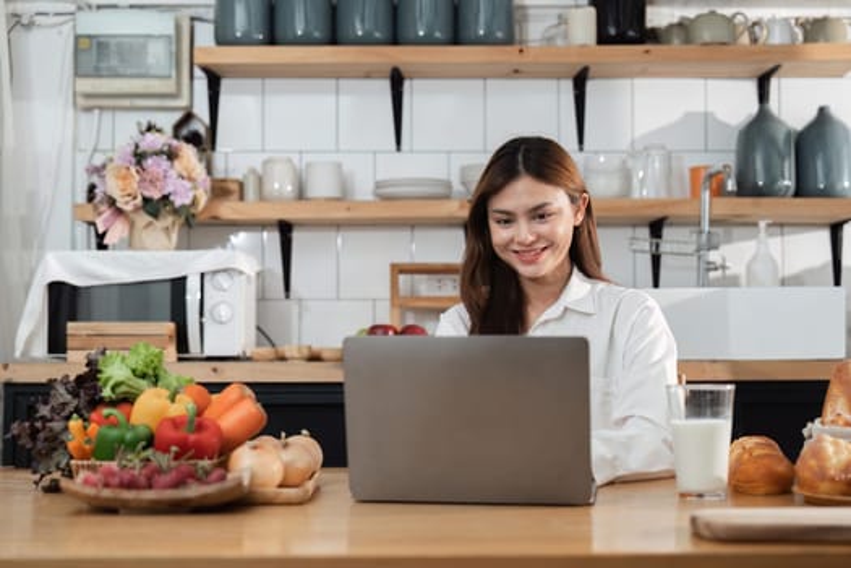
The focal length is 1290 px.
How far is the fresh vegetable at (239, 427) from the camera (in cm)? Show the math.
Endpoints: (222, 448), (267, 416)
Physical span ≈ 7.4 cm
Apparent span = √((267 - 222)² + (448 - 416)²) = 55 px
Distance = focal length · physical span / apparent span = 1290 · 7.4 / 55 = 173.6 cm
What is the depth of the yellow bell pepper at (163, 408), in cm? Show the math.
Endpoints: (135, 399), (184, 414)
Physical span ≈ 6.7 cm
Apparent span = √((184 - 135)² + (414 - 399)²) = 51 px
Distance = focal length · physical span / apparent span = 1290 · 6.7 / 51 = 169.5 cm
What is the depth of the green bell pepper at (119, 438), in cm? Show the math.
Endpoints: (95, 436), (153, 436)
Physical span ≈ 7.4 cm
Apparent span = 153 - 95 = 58 px
Distance = focal length · physical span / apparent span = 1290 · 7.4 / 58 = 164.6 cm
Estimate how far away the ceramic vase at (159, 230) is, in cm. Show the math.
Endpoints: (129, 230), (180, 230)
Physical span ≈ 14.4 cm
Apparent span = 180 - 129 = 51 px
Distance = focal length · physical span / apparent span = 1290 · 14.4 / 51 = 364.2 cm
